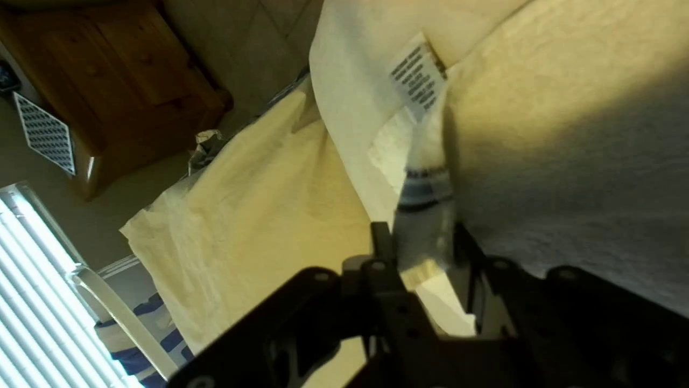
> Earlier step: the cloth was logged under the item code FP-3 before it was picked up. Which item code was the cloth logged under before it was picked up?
The cloth was logged under the item code FP-3.
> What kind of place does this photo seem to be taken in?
It looks like a room indoors, with wooden furniture and a bright window with blinds.
> whether the surface at 148,28 is farther from the viewer than the towel located at 538,135
Answer yes or no.
yes
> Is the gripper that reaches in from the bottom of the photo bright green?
No, the gripper is black.
> Please give distance of the towel located at 538,135 from the surface at 74,246. Reply in plain English.
The straight-line distance between the towel located at 538,135 and the surface at 74,246 is 1966 mm.
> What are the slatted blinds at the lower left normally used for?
Blocking or controlling light
